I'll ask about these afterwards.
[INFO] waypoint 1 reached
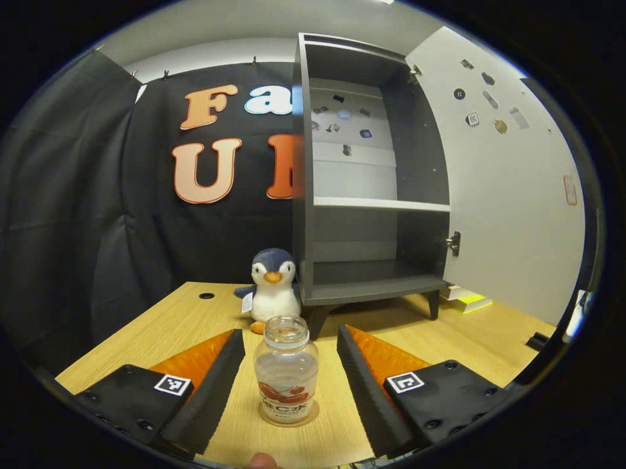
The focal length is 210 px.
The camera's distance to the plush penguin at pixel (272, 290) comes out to 17.8 cm.
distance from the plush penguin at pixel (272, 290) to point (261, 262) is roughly 3.0 cm
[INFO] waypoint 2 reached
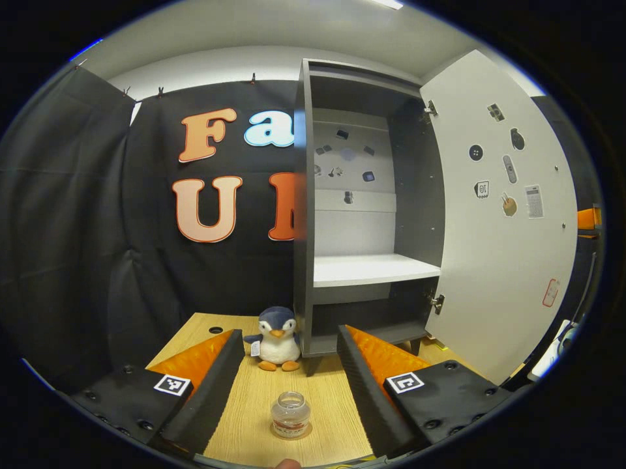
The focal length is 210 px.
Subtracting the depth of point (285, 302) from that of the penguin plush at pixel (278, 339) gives -15.6 cm.
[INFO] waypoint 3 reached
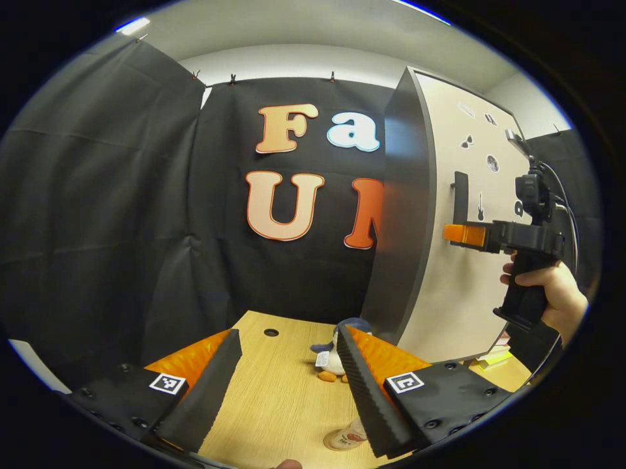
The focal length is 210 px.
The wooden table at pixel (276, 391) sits 44.6 cm from the camera.
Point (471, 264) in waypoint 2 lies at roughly 14.7 cm from the camera.
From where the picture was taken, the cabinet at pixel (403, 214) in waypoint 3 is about 52.1 cm away.
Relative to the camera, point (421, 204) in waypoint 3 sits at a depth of 40.0 cm.
